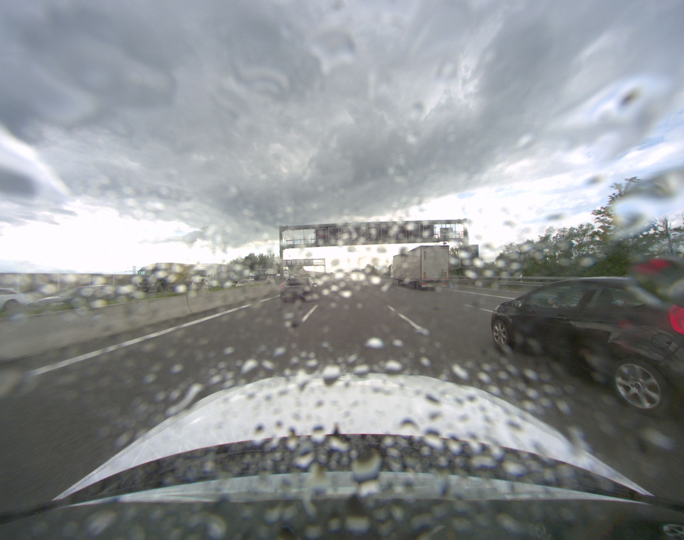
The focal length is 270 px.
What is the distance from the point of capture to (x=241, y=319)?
31.6 ft

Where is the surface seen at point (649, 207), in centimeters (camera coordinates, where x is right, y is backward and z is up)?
(3503, -3016, 705)

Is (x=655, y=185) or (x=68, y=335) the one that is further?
(x=655, y=185)

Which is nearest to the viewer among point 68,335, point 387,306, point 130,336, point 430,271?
point 68,335

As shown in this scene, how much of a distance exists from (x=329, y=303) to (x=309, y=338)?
7634 millimetres

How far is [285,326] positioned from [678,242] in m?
44.4

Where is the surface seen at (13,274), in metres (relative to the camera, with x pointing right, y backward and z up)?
(-39.26, -32.03, -0.54)

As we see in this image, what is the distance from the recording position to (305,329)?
746cm

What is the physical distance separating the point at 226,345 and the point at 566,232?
4784 centimetres

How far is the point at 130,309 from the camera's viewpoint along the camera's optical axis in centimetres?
793

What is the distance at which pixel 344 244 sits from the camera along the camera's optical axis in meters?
36.3

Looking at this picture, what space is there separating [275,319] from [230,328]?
5.23 ft

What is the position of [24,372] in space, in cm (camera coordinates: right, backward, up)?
(-525, -442, -168)

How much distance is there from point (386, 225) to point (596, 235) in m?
27.6

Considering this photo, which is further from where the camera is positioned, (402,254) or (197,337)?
(402,254)

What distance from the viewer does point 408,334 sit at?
6.70 meters

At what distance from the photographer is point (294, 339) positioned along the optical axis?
6310mm

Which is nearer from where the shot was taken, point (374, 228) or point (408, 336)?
point (408, 336)

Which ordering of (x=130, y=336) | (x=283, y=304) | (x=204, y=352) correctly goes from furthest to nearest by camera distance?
(x=283, y=304) → (x=130, y=336) → (x=204, y=352)

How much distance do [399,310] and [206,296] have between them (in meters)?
8.77

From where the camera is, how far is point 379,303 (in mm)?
14077

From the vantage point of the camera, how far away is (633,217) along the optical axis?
93.1 feet

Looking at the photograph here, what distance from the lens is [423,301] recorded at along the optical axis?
48.8 feet
